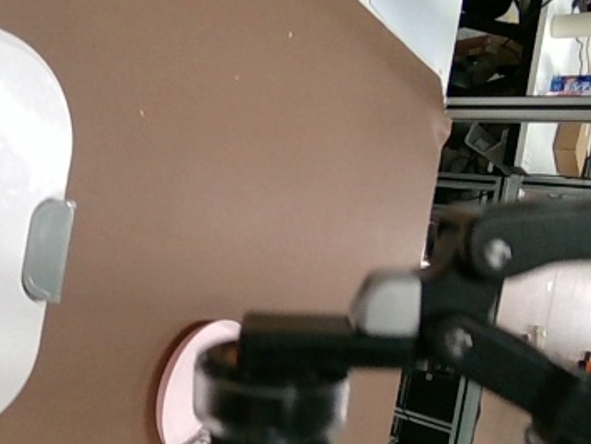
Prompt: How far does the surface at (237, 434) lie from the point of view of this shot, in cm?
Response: 21.9 centimetres

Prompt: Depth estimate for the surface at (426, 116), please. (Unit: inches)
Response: 51.3 inches

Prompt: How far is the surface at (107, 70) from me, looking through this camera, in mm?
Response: 604 millimetres

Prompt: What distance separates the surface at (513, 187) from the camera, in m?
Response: 1.942 metres

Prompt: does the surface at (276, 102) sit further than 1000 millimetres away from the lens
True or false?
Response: false

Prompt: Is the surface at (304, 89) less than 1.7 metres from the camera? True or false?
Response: true

